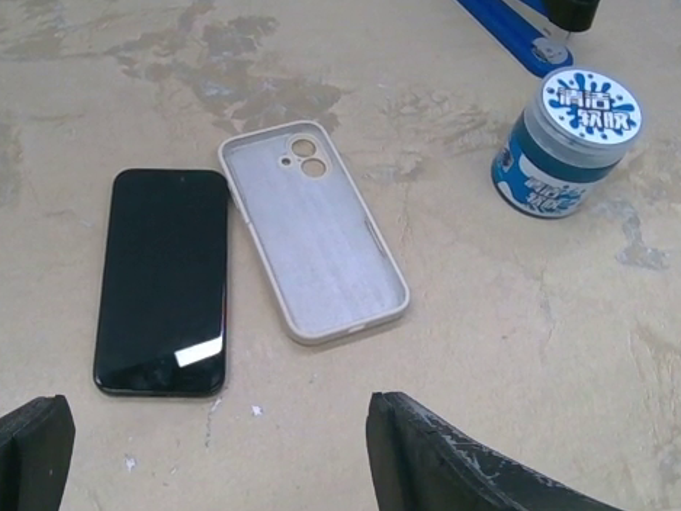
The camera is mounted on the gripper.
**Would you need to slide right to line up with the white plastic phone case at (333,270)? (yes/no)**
Yes

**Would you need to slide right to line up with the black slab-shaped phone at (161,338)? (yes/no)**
No

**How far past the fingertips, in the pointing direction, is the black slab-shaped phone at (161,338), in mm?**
134 mm

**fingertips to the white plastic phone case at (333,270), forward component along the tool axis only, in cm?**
18.4 cm

